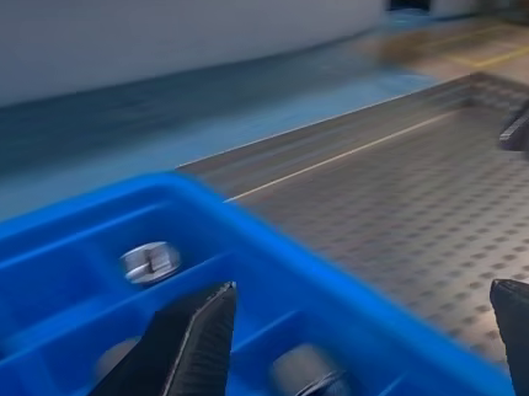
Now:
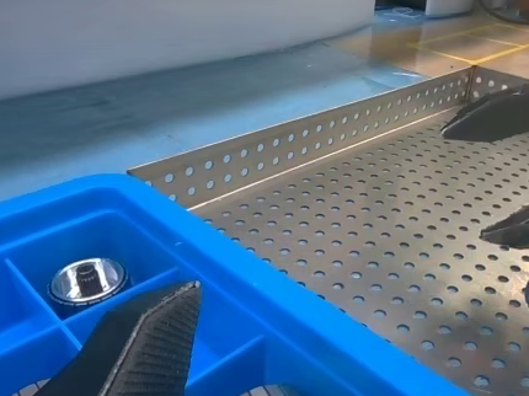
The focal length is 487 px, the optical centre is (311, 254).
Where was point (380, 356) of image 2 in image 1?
[398, 320]
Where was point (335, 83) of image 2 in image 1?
[348, 85]
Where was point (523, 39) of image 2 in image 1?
[527, 42]
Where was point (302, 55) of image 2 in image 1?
[316, 57]
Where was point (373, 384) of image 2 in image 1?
[392, 341]
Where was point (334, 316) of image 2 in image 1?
[360, 290]
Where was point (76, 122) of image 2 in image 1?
[114, 121]
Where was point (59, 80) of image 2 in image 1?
[95, 81]
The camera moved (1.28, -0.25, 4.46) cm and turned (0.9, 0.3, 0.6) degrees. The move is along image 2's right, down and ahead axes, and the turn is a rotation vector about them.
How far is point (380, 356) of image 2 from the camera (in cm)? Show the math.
Match in image 1: (398, 320)
Lens distortion: small
With the camera's turn undone = (398, 320) rotated by (-0.9, -0.3, -0.6) degrees = (396, 327)
Parallax in y = 327 - 356 = -29 px
Pixels from centre = 327 - 254 = 73 px
Depth = (focal length * move down - pixels from centre * move ahead) / parallax = (487 * (-0.25) - 73 * 4.46) / (-29) = (-121.75 - 325.58) / (-29) = -447.33 / (-29) = 15.4 cm
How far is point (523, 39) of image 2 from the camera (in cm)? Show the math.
Match in image 1: (527, 42)
Lens distortion: small
With the camera's turn undone = (527, 42) rotated by (-0.9, -0.3, -0.6) degrees = (520, 49)
Parallax in y = 49 - 39 = 10 px
Pixels from centre = 49 - 254 = -205 px
Depth = (focal length * move down - pixels from centre * move ahead) / parallax = (487 * (-0.25) - (-205) * 4.46) / 10 = (-121.75 - (-914.3)) / 10 = 792.55 / 10 = 79.3 cm
